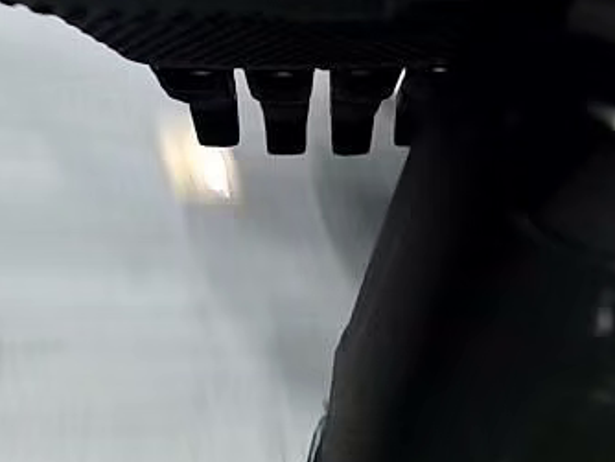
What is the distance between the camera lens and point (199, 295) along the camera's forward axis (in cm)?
76.8

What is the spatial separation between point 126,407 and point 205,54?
635mm

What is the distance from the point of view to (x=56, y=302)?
70.5 cm

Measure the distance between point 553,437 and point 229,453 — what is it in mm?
635

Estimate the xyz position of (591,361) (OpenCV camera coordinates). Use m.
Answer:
(0.029, 0.013, 0.057)

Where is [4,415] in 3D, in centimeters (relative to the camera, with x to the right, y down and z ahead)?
(-32.0, 19.5, 60.6)

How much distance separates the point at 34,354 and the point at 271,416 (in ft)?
0.94

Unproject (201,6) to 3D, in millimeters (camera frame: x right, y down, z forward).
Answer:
(-12, -25, 62)

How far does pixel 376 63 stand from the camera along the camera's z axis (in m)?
0.08

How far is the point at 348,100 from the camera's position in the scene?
0.13 metres

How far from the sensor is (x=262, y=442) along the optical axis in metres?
0.66

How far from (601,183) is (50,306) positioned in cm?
74.4

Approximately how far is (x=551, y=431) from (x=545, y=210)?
0.03 metres

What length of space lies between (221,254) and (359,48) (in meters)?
0.77

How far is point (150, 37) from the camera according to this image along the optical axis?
0.247 ft

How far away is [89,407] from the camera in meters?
0.63

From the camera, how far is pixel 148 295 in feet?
2.45

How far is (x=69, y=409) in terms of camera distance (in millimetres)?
626
